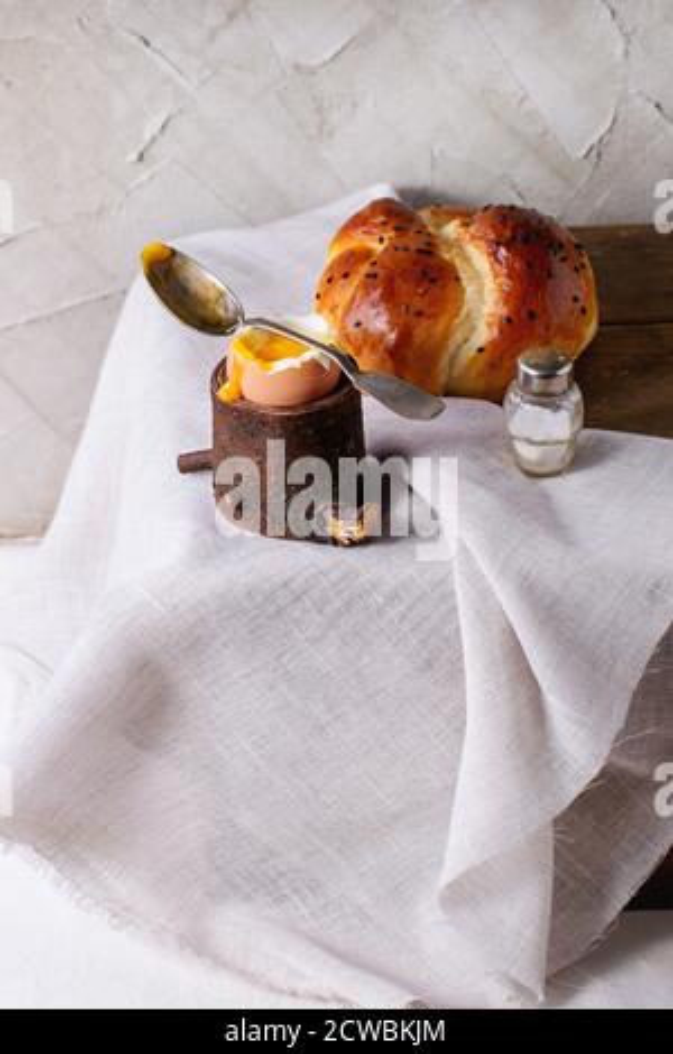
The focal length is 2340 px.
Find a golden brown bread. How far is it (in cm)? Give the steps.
Position in the image: (456, 292)
Endpoints: (317, 290), (595, 299)
Size in the image = √((595 - 317)² + (299 - 290)²) = 278 px
True size ≈ 12.6 cm
Depth = focal length · true size / size in the image = 2340 · 12.6 / 278 = 106.1 cm
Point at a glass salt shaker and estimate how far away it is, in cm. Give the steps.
Position in the image: (544, 413)
Endpoints: (544, 353), (544, 474)
Size in the image = 474 - 353 = 121 px
True size ≈ 5.2 cm
Depth = focal length · true size / size in the image = 2340 · 5.2 / 121 = 100.6 cm
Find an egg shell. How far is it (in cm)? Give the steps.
Position in the image: (286, 382)
Endpoints: (238, 377), (337, 382)
Size in the image = √((337 - 238)² + (382 - 377)²) = 99 px
True size ≈ 4.2 cm
Depth = focal length · true size / size in the image = 2340 · 4.2 / 99 = 99.3 cm
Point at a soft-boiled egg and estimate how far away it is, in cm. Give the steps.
Position in the image: (279, 366)
Endpoints: (227, 373), (333, 362)
Size in the image = √((333 - 227)² + (373 - 362)²) = 107 px
True size ≈ 4.5 cm
Depth = focal length · true size / size in the image = 2340 · 4.5 / 107 = 98.4 cm
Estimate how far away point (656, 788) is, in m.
1.054
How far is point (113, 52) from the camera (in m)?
1.222
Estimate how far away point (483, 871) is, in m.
1.021
